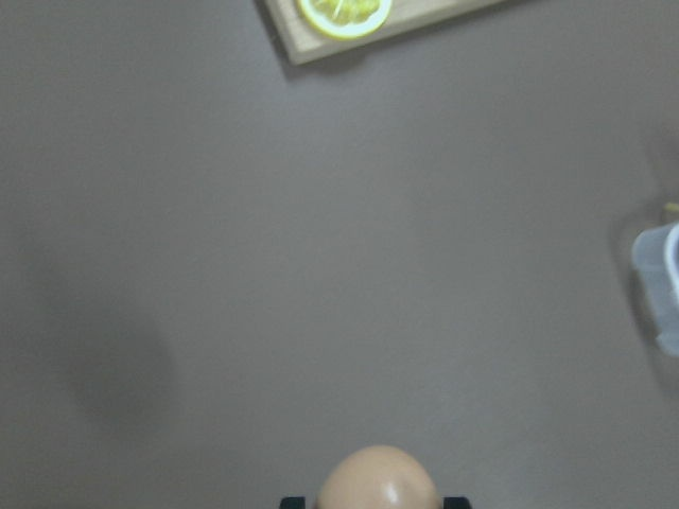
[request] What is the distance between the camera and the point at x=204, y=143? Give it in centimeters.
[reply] About 28.7cm.
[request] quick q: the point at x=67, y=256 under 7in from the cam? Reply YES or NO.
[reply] NO.
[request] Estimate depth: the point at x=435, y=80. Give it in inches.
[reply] About 12.9in.
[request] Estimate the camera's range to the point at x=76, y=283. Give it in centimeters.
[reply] About 26.4cm.
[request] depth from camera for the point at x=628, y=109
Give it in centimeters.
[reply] About 36.6cm.
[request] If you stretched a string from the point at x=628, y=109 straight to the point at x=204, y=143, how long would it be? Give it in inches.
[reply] About 12.1in.
